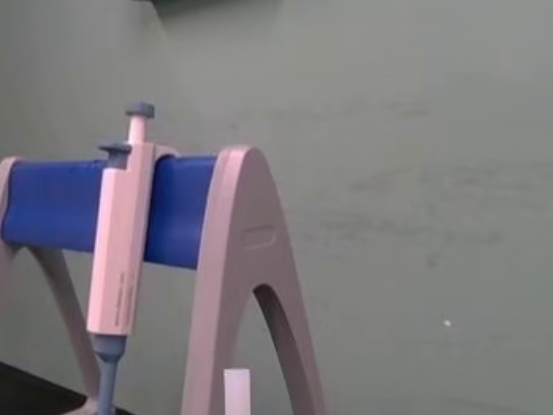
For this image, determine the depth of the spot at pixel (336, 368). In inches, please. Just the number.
31.6
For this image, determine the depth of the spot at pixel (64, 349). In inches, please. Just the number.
45.7
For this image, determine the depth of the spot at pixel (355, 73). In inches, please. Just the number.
29.0
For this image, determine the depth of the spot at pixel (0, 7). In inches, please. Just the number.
45.3
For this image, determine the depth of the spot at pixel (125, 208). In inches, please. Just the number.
14.8
